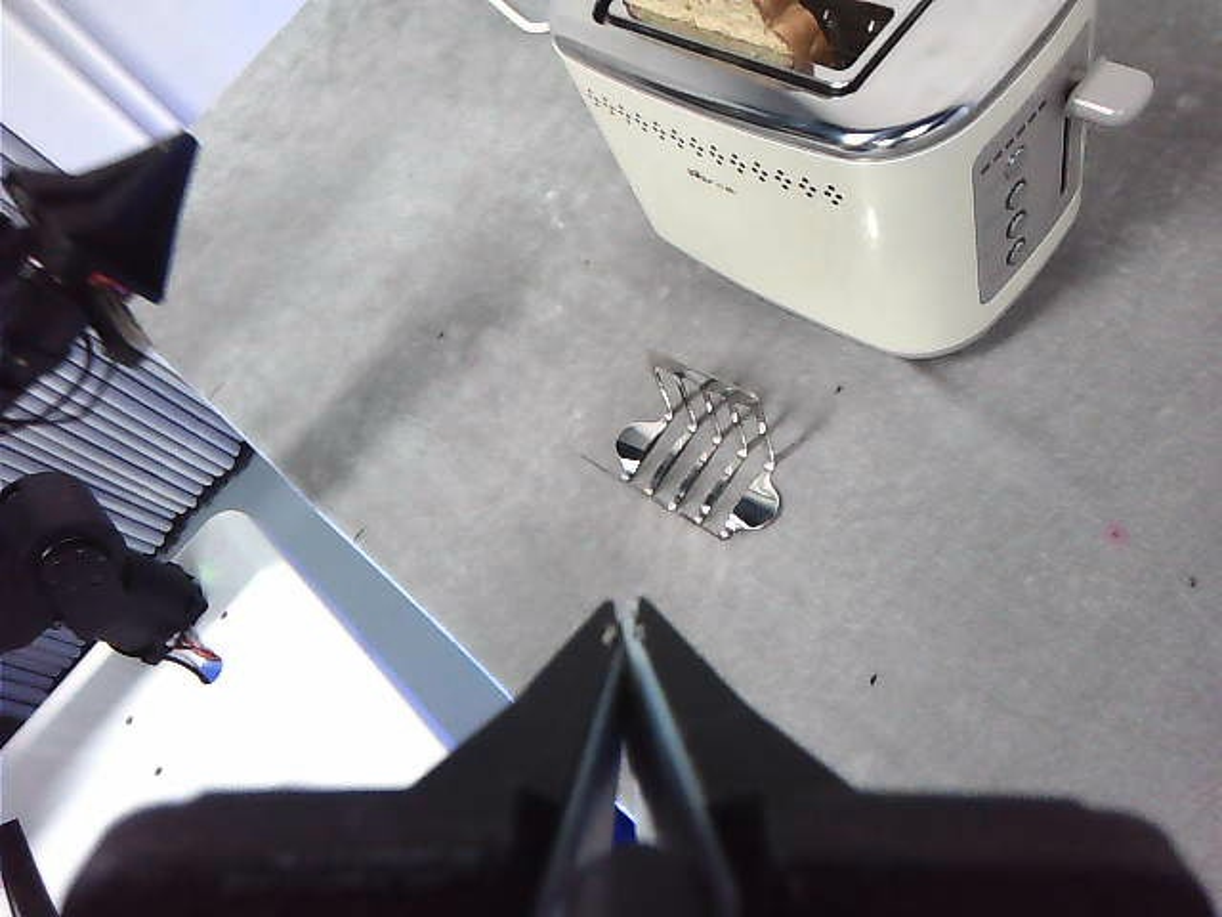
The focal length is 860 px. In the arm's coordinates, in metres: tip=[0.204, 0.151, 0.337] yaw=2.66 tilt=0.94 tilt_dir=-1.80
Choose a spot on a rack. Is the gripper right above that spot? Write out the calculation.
Rack: at (701, 453)
Spot straight below the gripper: (848, 871)
Gap right in the picture ≈ -0.057 m
Gap up in the picture ≈ 0.219 m
Picture right, in the arm's axes = (cos(yaw), sin(yaw)) = (cos(2.66), sin(2.66)) = (-0.886, 0.463)
Picture up, in the arm's axes = (-sin(yaw), cos(yaw)) = (-0.463, -0.886)
Move = gap right · picture right + gap up · picture up = -0.057 · (-0.886, 0.463) + 0.219 · (-0.463, -0.886) = (-0.051, -0.220) m
New position = tip + move = (0.204, 0.151) + (-0.051, -0.220) = (0.153, -0.069) m
Length of the move = √((-0.051)² + (-0.220)²) = 0.226 m
Lined up (within 0.02 m)? 0.226 ≥ 0.02, so no
